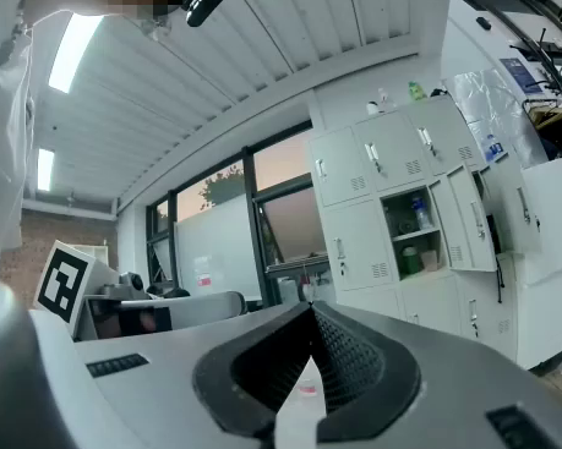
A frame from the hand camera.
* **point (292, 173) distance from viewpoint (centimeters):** 193.4
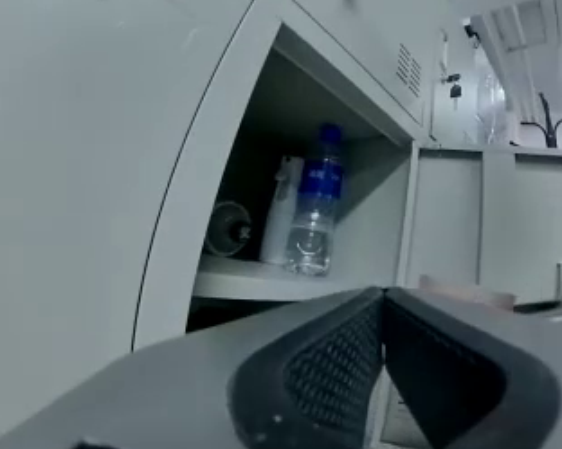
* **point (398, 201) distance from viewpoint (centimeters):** 36.4
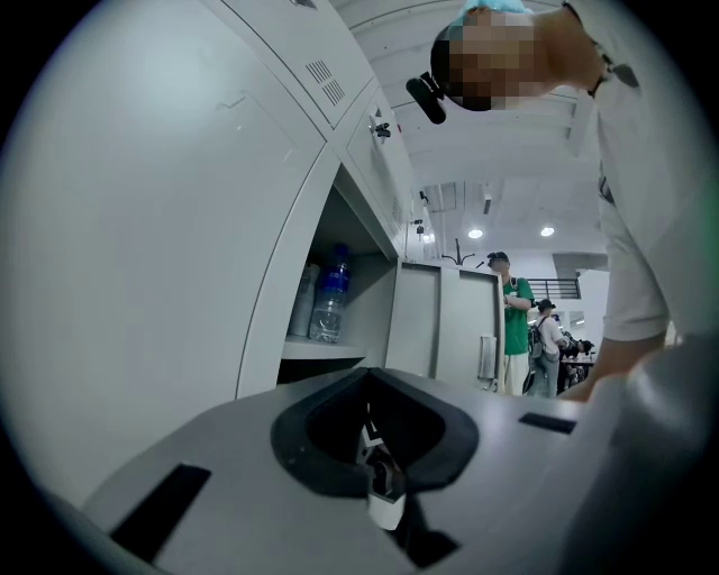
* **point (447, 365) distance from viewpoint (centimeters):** 30.0
